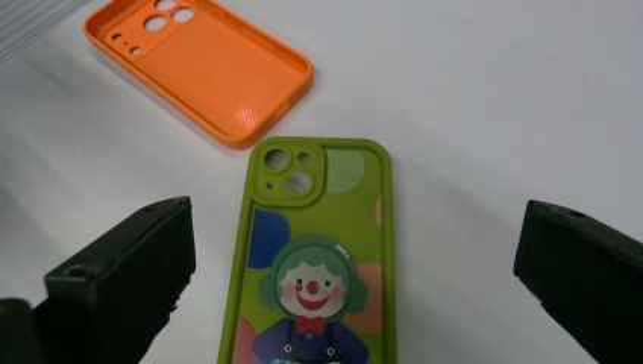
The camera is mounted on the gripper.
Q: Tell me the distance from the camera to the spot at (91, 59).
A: 8.8 inches
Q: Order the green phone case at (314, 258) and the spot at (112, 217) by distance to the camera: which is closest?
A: The green phone case at (314, 258)
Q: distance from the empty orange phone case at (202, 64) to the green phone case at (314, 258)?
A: 5.8 inches
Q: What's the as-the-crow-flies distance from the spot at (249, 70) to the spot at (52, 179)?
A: 5.2 inches
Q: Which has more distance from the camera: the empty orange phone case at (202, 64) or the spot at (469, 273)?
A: The empty orange phone case at (202, 64)
